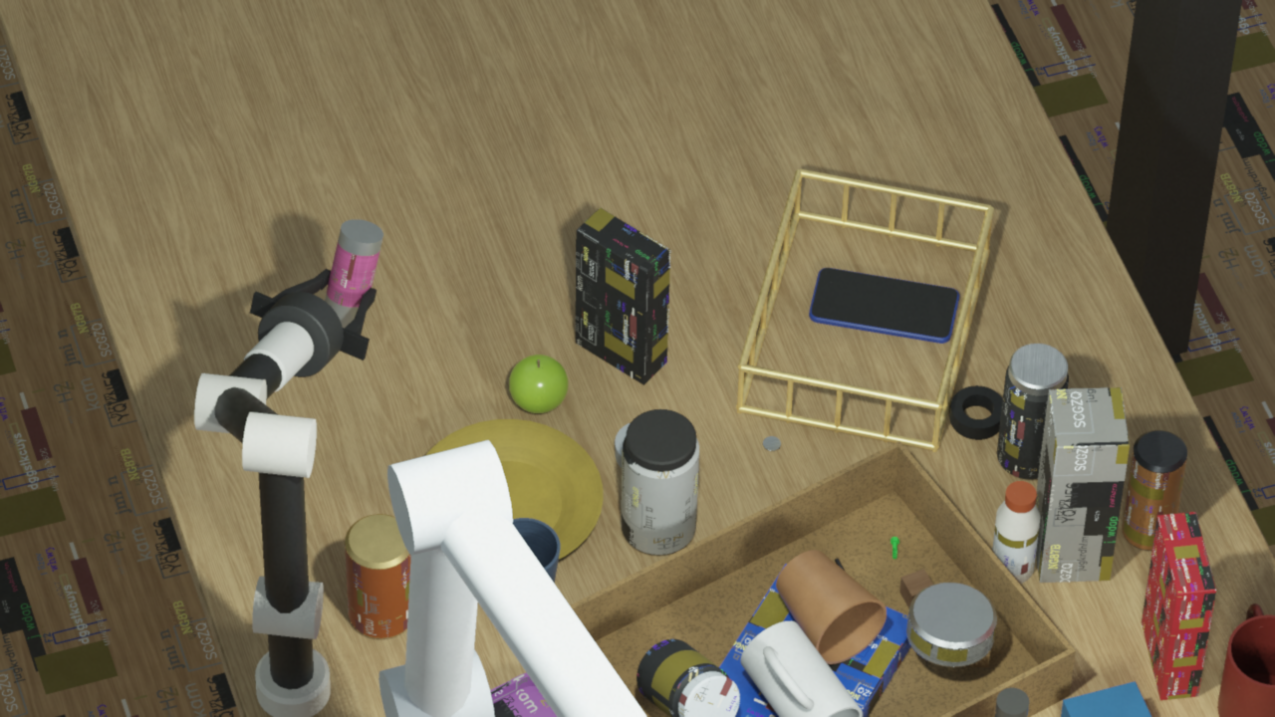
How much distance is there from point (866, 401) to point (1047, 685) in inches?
16.26

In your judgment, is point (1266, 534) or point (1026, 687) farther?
point (1266, 534)

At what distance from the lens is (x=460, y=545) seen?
434.9 centimetres

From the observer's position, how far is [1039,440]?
16.628 feet

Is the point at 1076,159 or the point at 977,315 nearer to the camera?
the point at 977,315

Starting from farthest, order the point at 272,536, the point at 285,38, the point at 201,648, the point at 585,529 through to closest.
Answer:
1. the point at 201,648
2. the point at 285,38
3. the point at 585,529
4. the point at 272,536

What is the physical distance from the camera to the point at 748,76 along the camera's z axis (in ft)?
17.913

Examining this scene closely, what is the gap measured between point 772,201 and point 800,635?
64.0cm

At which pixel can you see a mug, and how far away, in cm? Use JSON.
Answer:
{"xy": [1249, 668], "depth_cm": 496.4}

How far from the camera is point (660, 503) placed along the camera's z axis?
498.6 centimetres

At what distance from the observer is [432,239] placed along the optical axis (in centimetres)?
531.0

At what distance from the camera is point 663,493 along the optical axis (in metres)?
4.974

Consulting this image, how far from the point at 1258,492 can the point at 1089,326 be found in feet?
3.693

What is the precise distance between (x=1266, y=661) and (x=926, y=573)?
1.133ft

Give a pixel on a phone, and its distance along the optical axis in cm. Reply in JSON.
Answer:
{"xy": [884, 305], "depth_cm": 525.2}

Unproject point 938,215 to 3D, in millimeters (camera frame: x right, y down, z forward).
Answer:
(311, -147, 5278)

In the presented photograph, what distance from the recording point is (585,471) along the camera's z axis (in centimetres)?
510.1

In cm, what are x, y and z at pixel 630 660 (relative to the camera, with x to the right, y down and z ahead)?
(-0.7, 29.4, 497.3)

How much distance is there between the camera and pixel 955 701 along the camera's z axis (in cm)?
494.8
